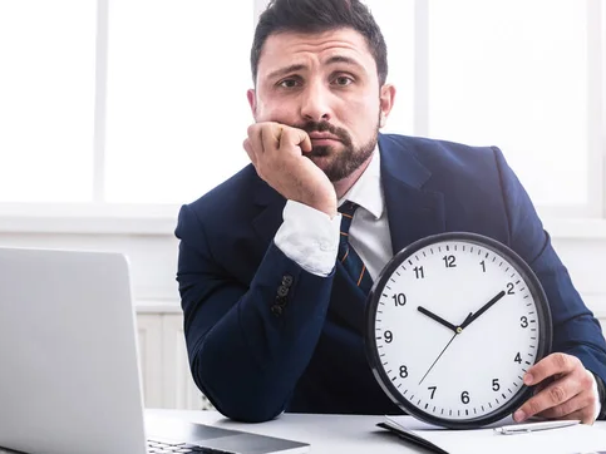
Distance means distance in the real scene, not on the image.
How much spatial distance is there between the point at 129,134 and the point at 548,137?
4.96 feet

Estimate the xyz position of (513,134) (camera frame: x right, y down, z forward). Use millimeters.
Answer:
(748, -327, 3096)

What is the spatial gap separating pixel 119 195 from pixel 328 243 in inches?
80.1

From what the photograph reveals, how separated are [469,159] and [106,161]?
5.75 feet

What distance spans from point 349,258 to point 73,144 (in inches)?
75.4

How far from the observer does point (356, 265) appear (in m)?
1.64

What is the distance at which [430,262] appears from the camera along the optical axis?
1303mm

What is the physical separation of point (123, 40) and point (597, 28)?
1692 millimetres

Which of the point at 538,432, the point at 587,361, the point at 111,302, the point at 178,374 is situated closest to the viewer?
the point at 111,302

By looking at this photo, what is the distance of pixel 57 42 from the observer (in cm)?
327

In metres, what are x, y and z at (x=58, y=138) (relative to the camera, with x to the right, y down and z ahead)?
(-0.90, -0.33, 3.27)

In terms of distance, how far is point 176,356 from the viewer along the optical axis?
114 inches

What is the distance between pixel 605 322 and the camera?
2792 mm

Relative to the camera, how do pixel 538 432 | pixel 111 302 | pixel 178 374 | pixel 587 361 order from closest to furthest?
pixel 111 302 < pixel 538 432 < pixel 587 361 < pixel 178 374

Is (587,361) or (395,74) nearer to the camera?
(587,361)

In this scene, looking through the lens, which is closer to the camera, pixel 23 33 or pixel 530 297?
pixel 530 297

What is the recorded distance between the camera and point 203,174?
127 inches

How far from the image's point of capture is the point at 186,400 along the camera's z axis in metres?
2.91

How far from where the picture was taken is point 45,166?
3270 mm

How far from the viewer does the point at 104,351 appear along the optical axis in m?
1.04

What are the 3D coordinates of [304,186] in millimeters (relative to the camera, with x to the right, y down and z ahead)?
(2, -66, 1421)
